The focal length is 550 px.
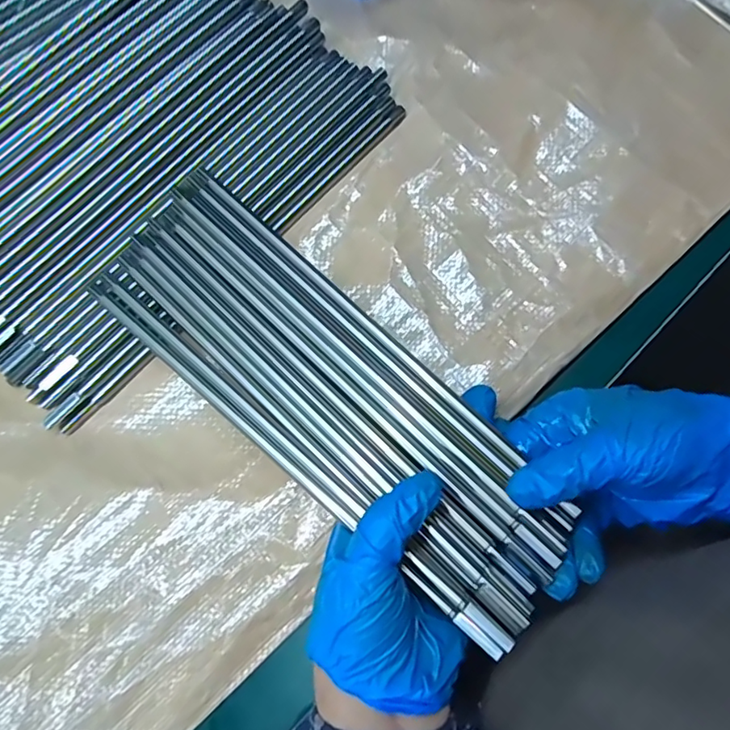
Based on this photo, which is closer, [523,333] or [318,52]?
[523,333]

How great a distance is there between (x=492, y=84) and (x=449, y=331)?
171 mm

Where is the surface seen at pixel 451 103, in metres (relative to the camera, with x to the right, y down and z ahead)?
(0.055, -0.168, 0.352)

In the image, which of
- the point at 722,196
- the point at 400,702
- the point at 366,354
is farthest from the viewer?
the point at 722,196

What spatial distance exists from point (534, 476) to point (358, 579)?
0.295 feet

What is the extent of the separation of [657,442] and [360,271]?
18.1cm

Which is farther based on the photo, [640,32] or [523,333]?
[640,32]

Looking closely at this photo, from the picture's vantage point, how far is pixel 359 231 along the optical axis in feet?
1.103

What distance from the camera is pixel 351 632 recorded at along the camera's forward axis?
21.7 cm

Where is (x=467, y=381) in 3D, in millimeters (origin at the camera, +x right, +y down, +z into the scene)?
(57, 9, 305)

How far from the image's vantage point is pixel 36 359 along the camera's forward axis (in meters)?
0.311

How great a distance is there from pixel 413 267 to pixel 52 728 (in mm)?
305

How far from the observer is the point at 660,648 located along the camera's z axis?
0.713 ft

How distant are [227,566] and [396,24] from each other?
357 millimetres

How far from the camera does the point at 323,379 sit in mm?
281

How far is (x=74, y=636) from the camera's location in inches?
10.70

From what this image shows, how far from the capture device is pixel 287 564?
11.09 inches

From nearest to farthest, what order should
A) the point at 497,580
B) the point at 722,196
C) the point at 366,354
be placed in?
the point at 497,580 → the point at 366,354 → the point at 722,196

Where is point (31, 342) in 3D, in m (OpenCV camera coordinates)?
(-0.190, -0.013, 0.311)

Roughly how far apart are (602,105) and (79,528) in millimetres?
392

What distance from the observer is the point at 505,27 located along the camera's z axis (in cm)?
36.5

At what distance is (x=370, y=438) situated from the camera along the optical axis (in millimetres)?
269

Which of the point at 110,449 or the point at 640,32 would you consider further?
the point at 640,32
